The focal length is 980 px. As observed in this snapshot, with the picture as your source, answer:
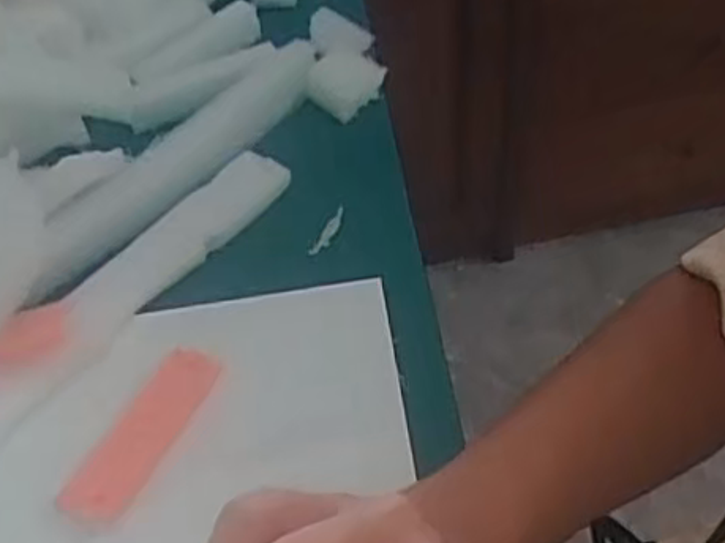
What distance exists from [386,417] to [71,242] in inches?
7.10

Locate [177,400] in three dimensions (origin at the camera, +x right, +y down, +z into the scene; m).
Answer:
(-0.082, 0.057, 0.432)

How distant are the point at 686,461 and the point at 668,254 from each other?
106.4 centimetres

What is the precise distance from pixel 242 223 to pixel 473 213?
970 mm

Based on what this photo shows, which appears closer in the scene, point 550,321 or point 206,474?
point 206,474

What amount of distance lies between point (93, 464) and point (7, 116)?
206 mm

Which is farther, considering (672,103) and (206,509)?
(672,103)

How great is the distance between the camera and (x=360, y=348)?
0.456 m

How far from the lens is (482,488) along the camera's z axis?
1.163ft

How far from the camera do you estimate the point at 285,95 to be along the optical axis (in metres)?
0.546

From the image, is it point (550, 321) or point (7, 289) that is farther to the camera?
point (550, 321)

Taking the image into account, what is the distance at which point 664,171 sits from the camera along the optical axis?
1.398 meters

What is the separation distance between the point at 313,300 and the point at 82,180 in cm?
13.1

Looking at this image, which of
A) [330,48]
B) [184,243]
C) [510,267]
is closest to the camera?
[184,243]

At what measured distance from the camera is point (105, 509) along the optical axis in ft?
1.320

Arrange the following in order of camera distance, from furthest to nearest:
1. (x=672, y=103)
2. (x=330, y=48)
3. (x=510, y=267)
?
(x=510, y=267)
(x=672, y=103)
(x=330, y=48)

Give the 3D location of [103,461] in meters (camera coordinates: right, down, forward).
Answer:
(-0.110, 0.081, 0.414)

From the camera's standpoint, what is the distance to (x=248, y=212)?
1.661 ft

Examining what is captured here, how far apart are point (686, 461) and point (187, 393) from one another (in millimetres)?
221

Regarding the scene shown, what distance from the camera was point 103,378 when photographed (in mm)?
439

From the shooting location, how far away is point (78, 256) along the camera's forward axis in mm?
490

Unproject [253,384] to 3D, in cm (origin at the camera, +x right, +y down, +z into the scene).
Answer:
(-4.9, 5.1, 43.8)

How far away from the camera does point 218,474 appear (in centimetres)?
41.5
